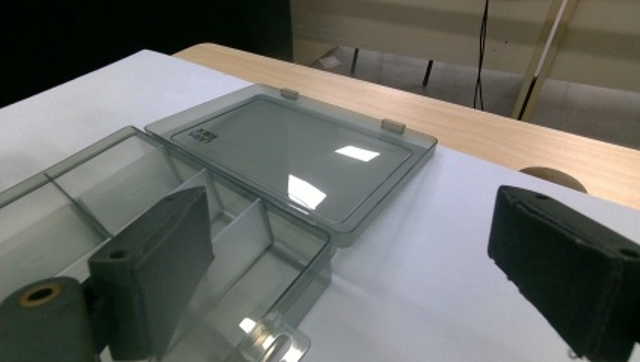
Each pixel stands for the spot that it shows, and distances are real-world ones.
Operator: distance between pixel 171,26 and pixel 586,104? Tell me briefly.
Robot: Somewhere around 1.71 meters.
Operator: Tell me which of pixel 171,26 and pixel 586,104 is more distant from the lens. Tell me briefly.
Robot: Farther: pixel 586,104
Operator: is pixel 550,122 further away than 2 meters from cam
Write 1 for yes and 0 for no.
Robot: 0
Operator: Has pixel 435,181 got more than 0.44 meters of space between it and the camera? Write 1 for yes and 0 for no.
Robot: 0
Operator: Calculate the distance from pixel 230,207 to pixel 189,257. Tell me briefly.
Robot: Somewhere around 0.14 meters.
